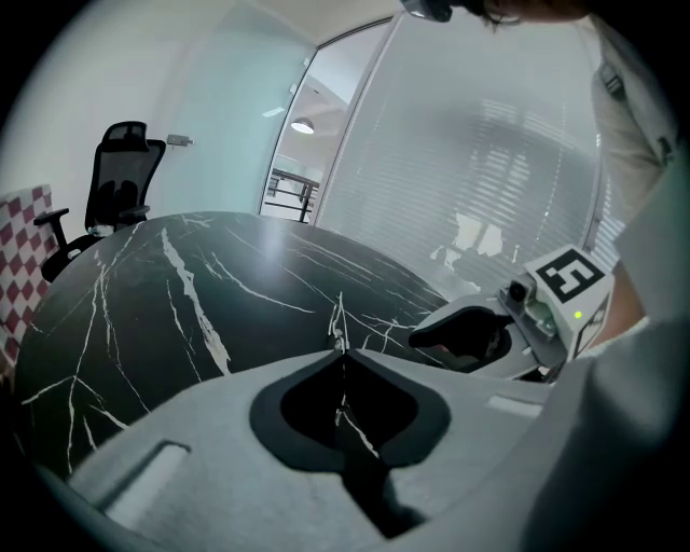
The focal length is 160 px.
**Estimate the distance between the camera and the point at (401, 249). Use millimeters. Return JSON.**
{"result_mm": 630}

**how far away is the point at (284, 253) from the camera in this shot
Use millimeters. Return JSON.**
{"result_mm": 327}

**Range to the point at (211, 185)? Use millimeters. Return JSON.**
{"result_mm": 1026}

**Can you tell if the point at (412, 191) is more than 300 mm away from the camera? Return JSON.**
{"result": true}

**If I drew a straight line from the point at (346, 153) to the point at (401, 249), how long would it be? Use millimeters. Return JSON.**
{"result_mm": 574}

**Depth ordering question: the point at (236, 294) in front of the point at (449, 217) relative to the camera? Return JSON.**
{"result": true}

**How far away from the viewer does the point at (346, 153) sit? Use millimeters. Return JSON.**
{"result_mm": 726}

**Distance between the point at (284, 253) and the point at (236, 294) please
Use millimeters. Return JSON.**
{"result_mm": 163}

